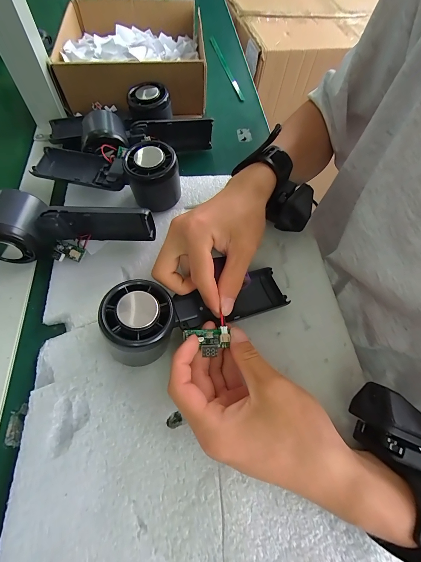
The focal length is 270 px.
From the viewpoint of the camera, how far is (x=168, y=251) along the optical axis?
0.724ft

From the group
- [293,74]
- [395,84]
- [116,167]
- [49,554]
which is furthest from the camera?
[293,74]

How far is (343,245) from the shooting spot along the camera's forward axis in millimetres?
268

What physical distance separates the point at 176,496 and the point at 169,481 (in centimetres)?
1.0

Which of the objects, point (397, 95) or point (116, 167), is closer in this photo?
point (397, 95)

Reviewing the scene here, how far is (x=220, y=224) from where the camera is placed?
21.0cm

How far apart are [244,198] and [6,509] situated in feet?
0.932

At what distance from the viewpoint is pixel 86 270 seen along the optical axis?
270 mm

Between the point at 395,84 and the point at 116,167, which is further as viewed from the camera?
the point at 116,167

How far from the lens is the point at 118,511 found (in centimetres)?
18.9

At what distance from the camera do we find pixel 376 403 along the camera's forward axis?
19.8 centimetres

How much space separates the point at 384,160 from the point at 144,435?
298 millimetres

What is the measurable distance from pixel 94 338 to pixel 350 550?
241mm

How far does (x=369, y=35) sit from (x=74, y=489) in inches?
17.42

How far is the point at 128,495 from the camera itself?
194 millimetres

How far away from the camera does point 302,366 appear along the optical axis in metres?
0.242

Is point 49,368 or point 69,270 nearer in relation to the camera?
point 49,368

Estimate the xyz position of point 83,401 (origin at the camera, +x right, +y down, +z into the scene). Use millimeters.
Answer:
(-103, 97, 218)

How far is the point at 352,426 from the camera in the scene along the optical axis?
0.727 feet

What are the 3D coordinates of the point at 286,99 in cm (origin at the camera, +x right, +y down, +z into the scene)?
(21.8, -52.2, 76.3)

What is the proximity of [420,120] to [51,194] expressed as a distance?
368 millimetres

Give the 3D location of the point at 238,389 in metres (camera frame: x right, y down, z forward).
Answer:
(0.022, 0.084, 0.214)

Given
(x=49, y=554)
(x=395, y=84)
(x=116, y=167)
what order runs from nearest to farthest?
1. (x=49, y=554)
2. (x=395, y=84)
3. (x=116, y=167)
